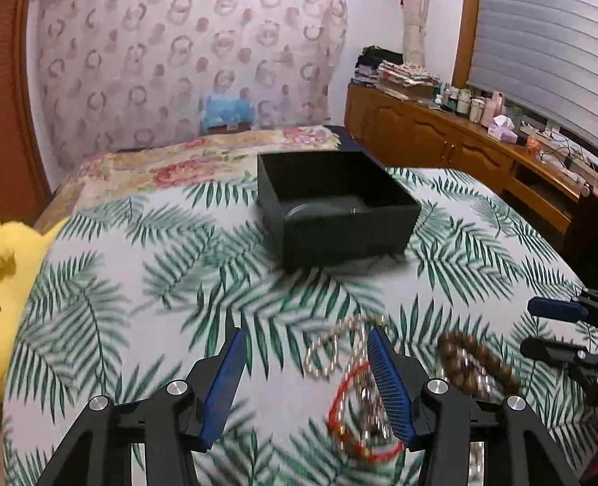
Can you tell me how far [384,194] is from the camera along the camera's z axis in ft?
0.949

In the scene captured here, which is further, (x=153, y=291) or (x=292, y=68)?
(x=292, y=68)

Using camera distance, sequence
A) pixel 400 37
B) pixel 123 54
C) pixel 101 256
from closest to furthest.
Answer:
1. pixel 101 256
2. pixel 123 54
3. pixel 400 37

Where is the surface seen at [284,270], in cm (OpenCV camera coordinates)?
(-1.3, 2.4, 24.2)

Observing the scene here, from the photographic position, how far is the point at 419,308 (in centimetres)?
21.7

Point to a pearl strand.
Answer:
(331, 345)

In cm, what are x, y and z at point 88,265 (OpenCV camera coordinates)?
(-21.7, 1.9, 22.9)

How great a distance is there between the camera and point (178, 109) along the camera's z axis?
1.725 m

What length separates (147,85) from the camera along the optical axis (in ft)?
4.974

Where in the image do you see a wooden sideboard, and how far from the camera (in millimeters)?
[468,144], 1192 millimeters

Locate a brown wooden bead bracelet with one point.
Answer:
(482, 360)

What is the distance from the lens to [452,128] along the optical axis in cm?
126.3

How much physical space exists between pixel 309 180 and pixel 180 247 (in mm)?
161

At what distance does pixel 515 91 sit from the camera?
116.0 cm

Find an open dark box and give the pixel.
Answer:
(336, 208)

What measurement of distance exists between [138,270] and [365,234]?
0.208 m

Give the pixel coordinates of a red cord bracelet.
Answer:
(354, 418)

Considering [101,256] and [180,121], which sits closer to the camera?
[101,256]

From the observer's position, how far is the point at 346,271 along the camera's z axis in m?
0.246

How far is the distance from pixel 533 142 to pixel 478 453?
1603 mm

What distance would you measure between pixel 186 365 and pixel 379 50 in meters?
2.313

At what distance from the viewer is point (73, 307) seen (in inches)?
7.43
